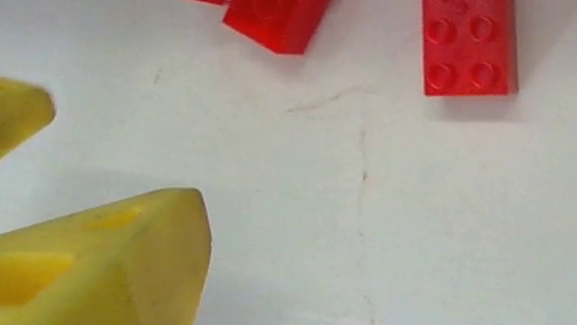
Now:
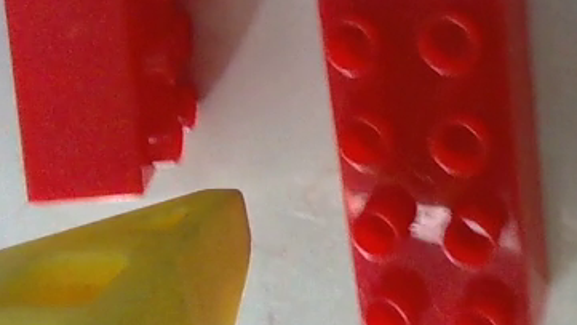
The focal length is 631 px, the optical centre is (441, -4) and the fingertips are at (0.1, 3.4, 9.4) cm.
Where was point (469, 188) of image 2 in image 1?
[485, 5]
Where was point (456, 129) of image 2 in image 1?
out of view
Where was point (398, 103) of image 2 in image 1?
out of view
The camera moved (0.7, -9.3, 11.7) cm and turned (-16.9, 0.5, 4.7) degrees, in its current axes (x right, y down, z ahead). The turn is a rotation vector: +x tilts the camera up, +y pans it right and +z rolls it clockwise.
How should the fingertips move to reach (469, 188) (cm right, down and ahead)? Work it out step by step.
In image 1: (485, 5)
Lens distortion: small
Corrected for the turn = (485, 5) rotated by (16.9, -0.5, -4.7) degrees = (474, -189)
Shift in y = -189 - 188 = -377 px
Pixels from centre = -189 - (-4) = -185 px
Depth = (focal length × move down - pixels from centre × move ahead) / shift = (631 × (-9.3) - (-185) × 11.7) / (-377) = (-5868.3 - (-2164.5)) / (-377) = -3703.8 / (-377) = 9.8 cm
Right of the camera = (x - centre x) × depth / focal length = (469 - 441) × 9.8 / 631 = 0.4 cm
Down from the camera = (y - centre y) × depth / focal length = (188 - (-4)) × 9.8 / 631 = 3.0 cm
Offset = (right, down, depth) - fingertips = (0.4, 3.0, 9.8) - (0.1, 3.4, 9.4) = (0.3, -0.4, 0.4) cm
Between the fingers? maybe
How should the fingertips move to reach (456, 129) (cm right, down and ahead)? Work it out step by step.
In image 1: out of view, so can't triangulate
Estimated depth ≈ 9.6 cm
Right of the camera = (x - centre x) × depth / focal length = (456 - 441) × 9.6 / 631 = 0.2 cm
Down from the camera = (y - centre y) × depth / focal length = (129 - (-4)) × 9.6 / 631 = 2.0 cm
Offset = (right, down, depth) - fingertips = (0.2, 2.0, 9.6) - (0.1, 3.4, 9.4) = (0.1, -1.4, 0.2) cm
Between the fingers? maybe
